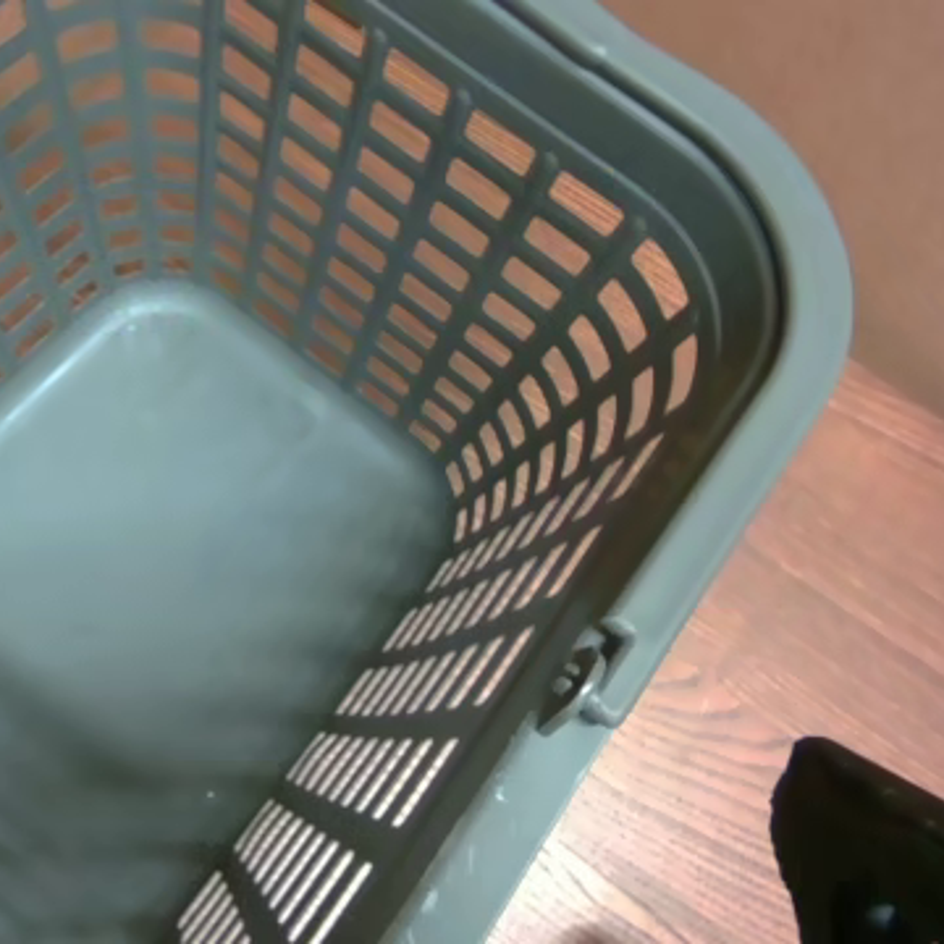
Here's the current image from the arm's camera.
Measured against the claw, the grey plastic lattice basket at (242, 339) lies left.
The along-axis distance from the fingertips to the grey plastic lattice basket at (242, 339) works out to 15.5 inches.
